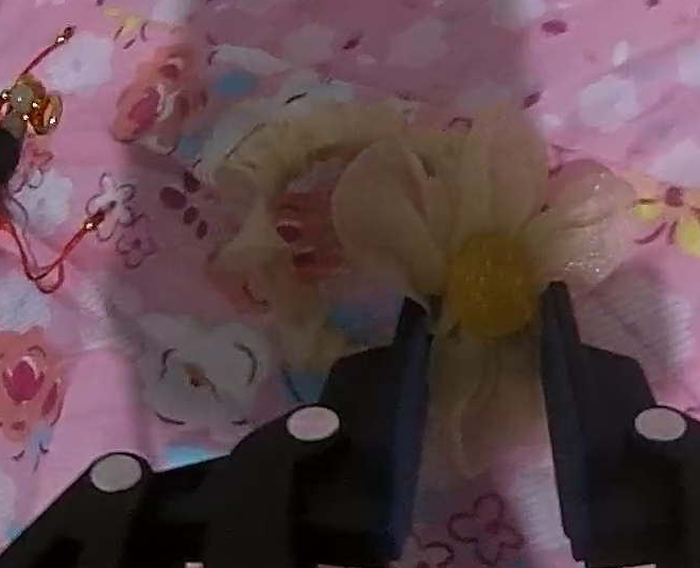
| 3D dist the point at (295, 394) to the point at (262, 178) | 5.4 centimetres |
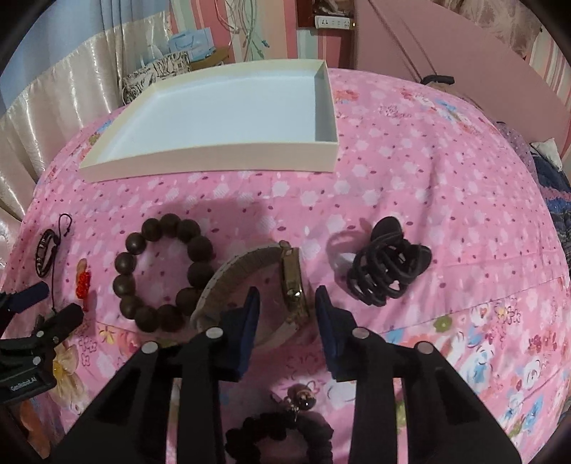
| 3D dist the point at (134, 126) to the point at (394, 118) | 39.7 centimetres |
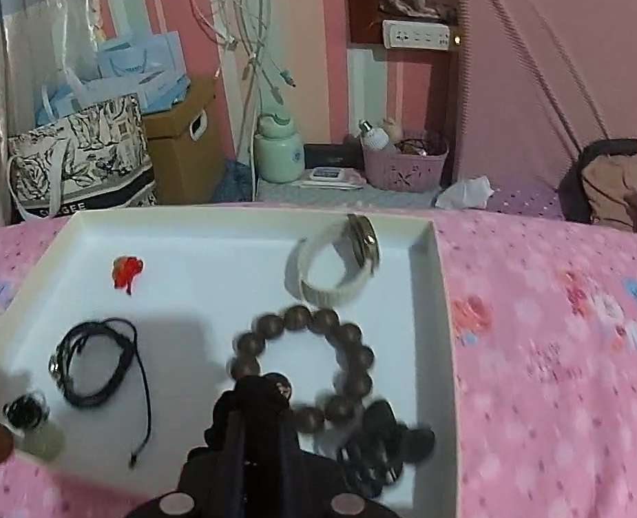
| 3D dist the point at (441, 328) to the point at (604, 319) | 15.5 centimetres |
